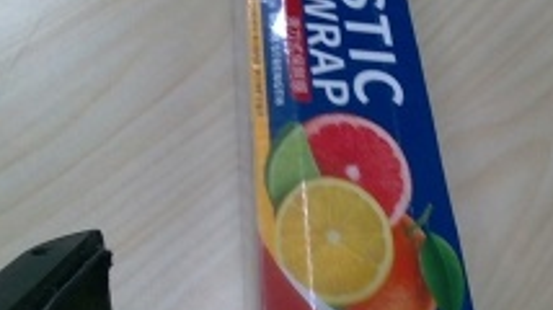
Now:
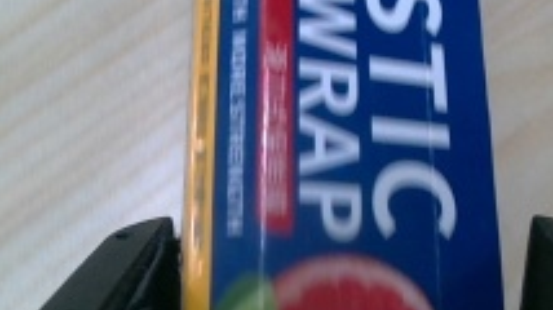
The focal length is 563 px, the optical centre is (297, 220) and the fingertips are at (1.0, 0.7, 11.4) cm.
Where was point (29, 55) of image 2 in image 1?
[140, 134]
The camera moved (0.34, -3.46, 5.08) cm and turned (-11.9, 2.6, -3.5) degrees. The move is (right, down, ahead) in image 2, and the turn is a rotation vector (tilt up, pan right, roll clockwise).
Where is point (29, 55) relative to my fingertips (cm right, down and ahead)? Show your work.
Same point in image 1: (140, 134)
Lens distortion: small
Corrected for the turn = (140, 134) rotated by (11.9, -2.6, 3.5) degrees = (112, -5)
Shift in x = 112 - 29 = 83 px
Pixels from centre = 112 - 297 = -185 px
Depth = (focal length * move right - pixels from centre * move ahead) / shift = (563 * 0.34 - (-185) * 5.08) / 83 = (191.42 - (-939.8)) / 83 = 1131.22 / 83 = 13.6 cm
Right of the camera = (x - centre x) * depth / focal length = (29 - 297) * 13.6 / 563 = -6.5 cm
Down from the camera = (y - centre y) * depth / focal length = (55 - 220) * 13.6 / 563 = -4.0 cm
Offset = (right, down, depth) - fingertips = (-6.5, -4.0, 13.6) - (1.0, 0.7, 11.4) = (-7.5, -4.7, 2.2) cm
Between the fingers? no
